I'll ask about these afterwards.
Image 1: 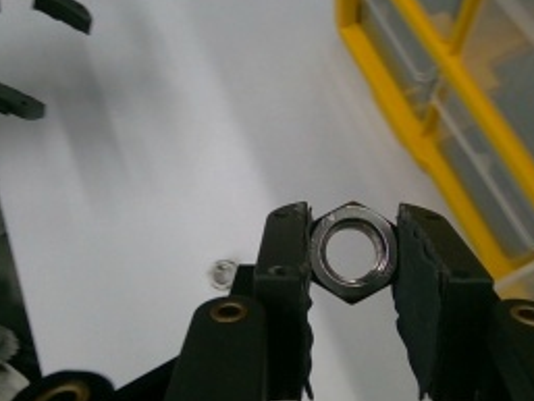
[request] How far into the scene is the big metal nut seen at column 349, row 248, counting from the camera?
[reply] 34.0 cm.
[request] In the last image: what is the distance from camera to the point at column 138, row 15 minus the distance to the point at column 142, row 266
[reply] 9.7 cm.
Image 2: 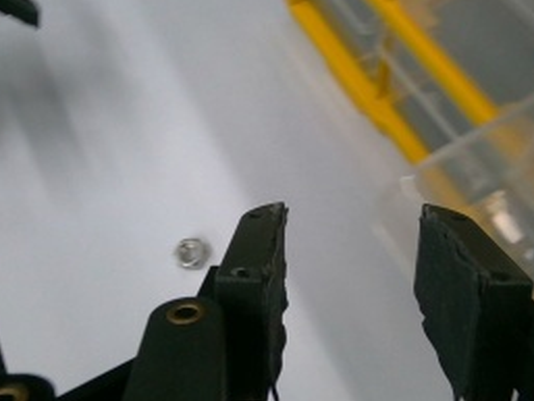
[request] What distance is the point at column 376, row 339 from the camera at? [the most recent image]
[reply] 29.6 cm.
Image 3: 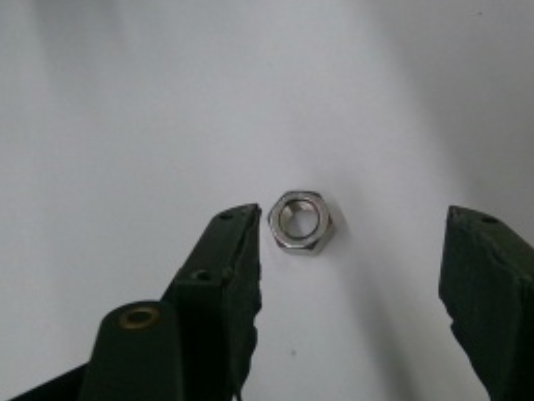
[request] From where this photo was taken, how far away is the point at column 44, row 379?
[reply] 17.2 cm.
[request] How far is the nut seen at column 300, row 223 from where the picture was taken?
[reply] 16.6 cm.
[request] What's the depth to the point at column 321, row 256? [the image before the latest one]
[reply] 32.6 cm.
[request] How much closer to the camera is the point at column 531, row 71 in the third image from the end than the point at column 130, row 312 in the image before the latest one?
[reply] 14.2 cm.
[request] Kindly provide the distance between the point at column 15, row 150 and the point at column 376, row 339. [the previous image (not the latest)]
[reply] 34.3 cm.
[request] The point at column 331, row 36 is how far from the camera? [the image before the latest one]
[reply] 37.2 cm.
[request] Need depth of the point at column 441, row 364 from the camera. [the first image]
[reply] 7.4 cm.
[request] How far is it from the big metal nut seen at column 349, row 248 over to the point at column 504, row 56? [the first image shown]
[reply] 17.6 cm.
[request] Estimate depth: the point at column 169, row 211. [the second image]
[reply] 36.3 cm.
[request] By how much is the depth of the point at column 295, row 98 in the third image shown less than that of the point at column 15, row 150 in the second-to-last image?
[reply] 22.8 cm.
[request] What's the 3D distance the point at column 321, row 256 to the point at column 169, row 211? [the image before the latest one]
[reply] 12.5 cm.
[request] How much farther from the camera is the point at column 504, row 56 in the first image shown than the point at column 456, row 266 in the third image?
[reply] 11.6 cm.
